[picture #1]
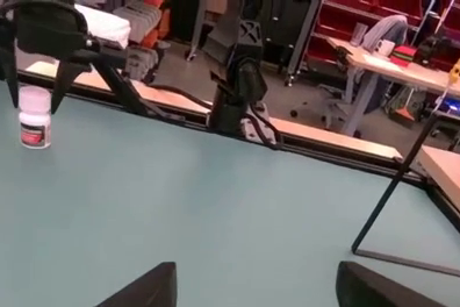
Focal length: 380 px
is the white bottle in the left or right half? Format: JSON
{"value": "left"}
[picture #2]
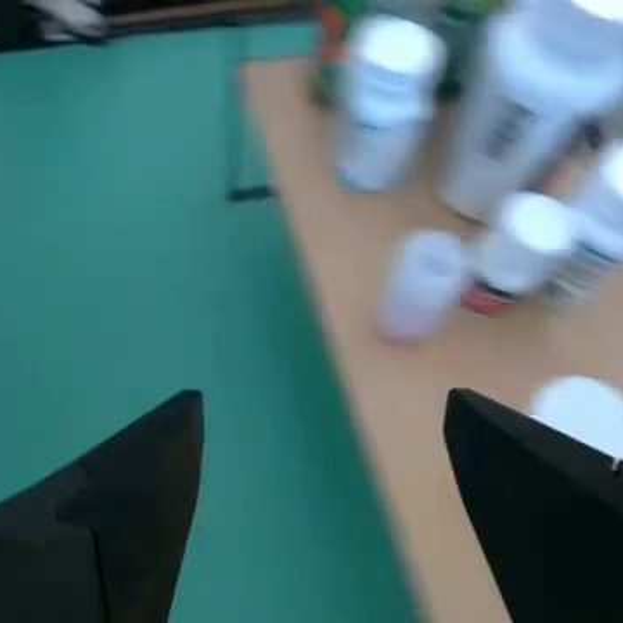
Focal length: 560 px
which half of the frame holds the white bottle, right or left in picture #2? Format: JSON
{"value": "right"}
